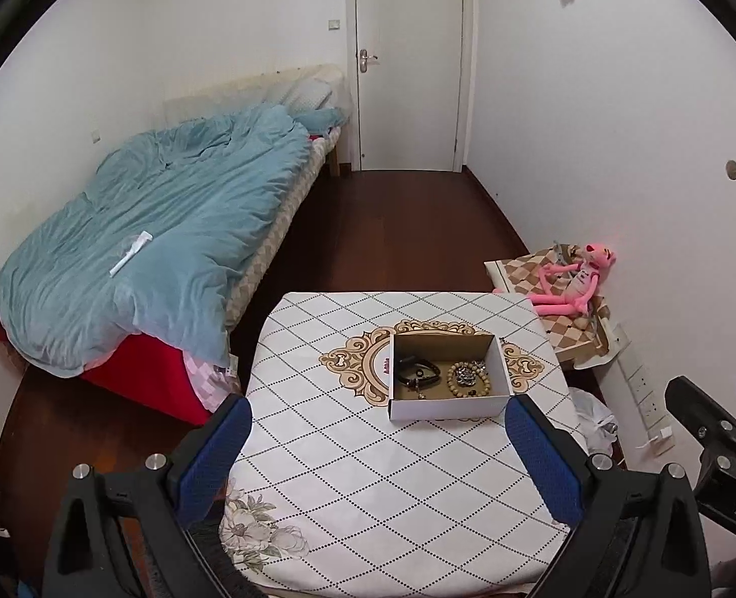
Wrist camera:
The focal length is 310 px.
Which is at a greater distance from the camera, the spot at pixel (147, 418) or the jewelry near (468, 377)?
The spot at pixel (147, 418)
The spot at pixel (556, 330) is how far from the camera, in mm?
~849 mm
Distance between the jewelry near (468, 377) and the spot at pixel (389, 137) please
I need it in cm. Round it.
~226 cm
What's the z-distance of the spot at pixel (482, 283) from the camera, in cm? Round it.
~137 cm
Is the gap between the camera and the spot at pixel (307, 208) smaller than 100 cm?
No
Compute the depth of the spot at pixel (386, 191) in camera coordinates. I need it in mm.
~2121 mm
